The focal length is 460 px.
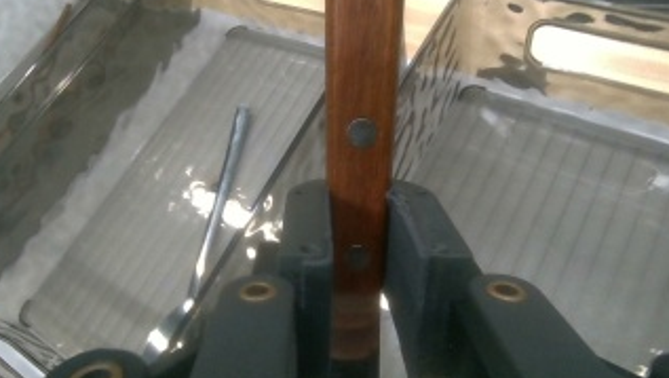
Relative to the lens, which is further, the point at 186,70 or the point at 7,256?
the point at 186,70

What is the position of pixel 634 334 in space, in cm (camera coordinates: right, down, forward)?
(13.4, 6.5, 20.9)

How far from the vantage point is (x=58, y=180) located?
10.53 inches

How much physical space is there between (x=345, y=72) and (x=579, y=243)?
20.1cm

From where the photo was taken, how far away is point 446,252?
0.072 metres

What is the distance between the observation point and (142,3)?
11.00 inches

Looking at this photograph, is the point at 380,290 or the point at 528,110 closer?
the point at 380,290

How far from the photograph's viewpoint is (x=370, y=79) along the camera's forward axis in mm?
77

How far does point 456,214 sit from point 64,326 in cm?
23.7

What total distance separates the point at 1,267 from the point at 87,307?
0.172 feet

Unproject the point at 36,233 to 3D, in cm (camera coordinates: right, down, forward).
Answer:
(-17.9, 2.7, 26.6)

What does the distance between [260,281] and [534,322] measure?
0.040 metres

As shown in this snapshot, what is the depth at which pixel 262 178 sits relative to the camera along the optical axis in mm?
284

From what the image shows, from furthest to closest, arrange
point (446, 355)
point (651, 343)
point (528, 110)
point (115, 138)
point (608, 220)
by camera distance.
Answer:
point (115, 138), point (528, 110), point (608, 220), point (651, 343), point (446, 355)

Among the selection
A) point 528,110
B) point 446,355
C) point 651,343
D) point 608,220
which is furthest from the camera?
point 528,110

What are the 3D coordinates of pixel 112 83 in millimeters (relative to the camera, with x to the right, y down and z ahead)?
(-139, -66, 280)

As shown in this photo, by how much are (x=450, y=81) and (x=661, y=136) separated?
11.1 centimetres

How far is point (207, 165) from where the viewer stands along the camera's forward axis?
298 mm

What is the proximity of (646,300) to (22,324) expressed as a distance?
33.8 centimetres

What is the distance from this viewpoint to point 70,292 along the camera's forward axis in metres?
0.274

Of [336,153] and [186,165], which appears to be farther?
[186,165]

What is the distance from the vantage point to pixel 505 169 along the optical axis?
257mm

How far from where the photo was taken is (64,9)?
41.3 cm
